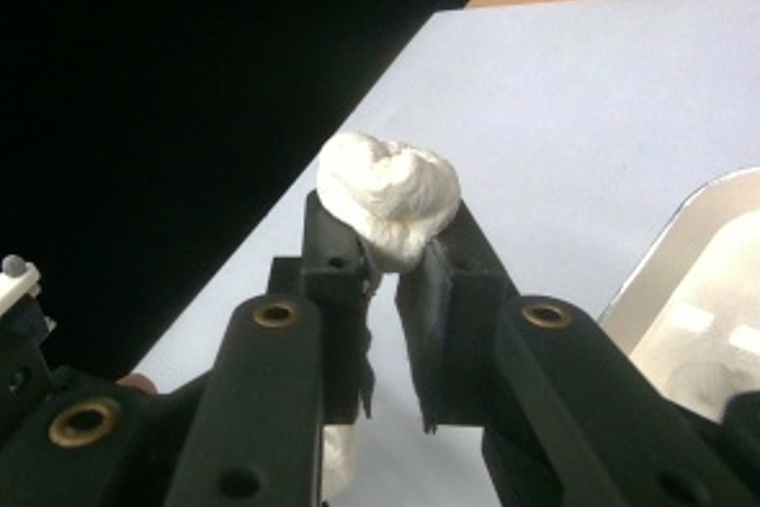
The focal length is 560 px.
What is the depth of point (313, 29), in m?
1.068
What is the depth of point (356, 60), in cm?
111.9
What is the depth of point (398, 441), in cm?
26.4
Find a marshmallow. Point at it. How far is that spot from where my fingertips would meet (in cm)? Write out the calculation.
Where the fingertips would meet: at (368, 230), depth ≈ 11.2 cm
Marshmallow: at (387, 184), depth ≈ 8.7 cm
Forward = object depth - fingertip depth = 8.7 - 11.2 = -2.5 cm
Right of the fingertips ≈ 0.1 cm
Down from the fingertips ≈ -0.9 cm
Distance = √(forward² + right² + down²) = √((-2.5)² + 0.1² + (-0.9)²) = 2.7 cm
